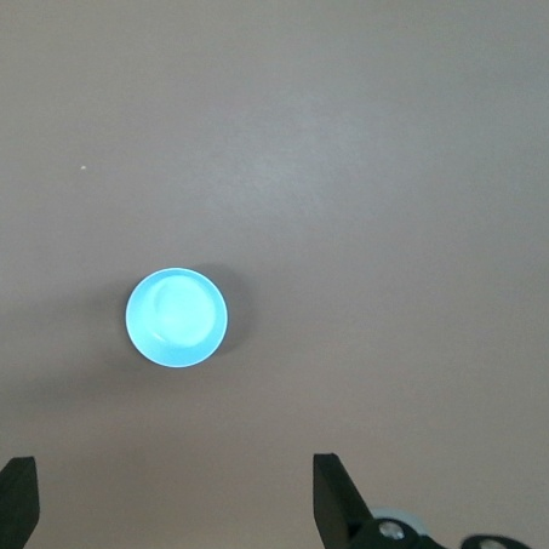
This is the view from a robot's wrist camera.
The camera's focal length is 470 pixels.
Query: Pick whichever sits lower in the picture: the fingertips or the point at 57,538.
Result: The point at 57,538
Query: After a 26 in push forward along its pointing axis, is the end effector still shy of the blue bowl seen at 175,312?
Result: No
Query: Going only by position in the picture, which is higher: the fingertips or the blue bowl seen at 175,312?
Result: The blue bowl seen at 175,312
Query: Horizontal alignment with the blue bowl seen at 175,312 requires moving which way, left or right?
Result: Left
